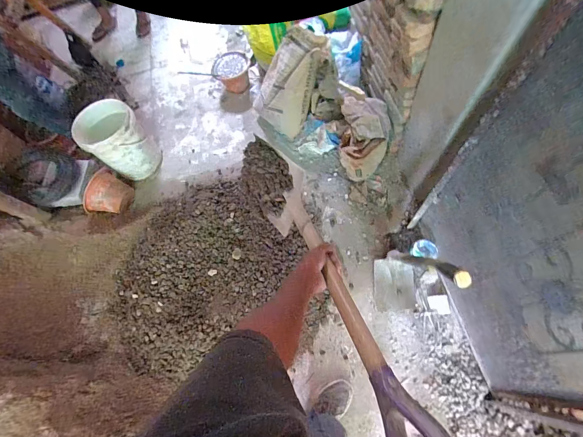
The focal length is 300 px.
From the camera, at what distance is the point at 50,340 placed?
1.26m

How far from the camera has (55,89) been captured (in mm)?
1846

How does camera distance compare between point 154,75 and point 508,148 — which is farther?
point 154,75

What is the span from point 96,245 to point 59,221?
0.681 ft

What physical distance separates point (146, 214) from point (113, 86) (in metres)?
1.02

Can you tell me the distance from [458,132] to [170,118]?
62.12 inches

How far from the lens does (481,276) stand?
3.582ft

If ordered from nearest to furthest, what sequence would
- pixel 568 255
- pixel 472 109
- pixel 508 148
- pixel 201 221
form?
pixel 568 255 → pixel 508 148 → pixel 472 109 → pixel 201 221

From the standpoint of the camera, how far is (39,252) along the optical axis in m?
1.36

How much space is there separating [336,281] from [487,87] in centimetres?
69.4

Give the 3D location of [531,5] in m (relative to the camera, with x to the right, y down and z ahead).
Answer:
(0.497, -0.442, 0.622)

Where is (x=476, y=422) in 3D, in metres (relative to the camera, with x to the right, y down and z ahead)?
(0.660, 0.727, 1.071)

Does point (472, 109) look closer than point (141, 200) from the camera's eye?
Yes

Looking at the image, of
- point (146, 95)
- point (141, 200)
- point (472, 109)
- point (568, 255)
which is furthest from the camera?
point (146, 95)

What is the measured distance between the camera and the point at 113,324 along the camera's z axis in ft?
4.38

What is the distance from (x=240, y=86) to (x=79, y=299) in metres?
1.42

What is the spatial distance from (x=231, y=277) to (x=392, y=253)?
0.72m

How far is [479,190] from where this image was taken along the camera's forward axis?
3.139ft

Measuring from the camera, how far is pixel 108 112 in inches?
55.67

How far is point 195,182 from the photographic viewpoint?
5.394ft

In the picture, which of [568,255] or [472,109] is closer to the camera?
[568,255]

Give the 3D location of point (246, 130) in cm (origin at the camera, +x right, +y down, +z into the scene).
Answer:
(-26.1, -50.5, 172.7)

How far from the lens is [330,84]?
149.9 cm
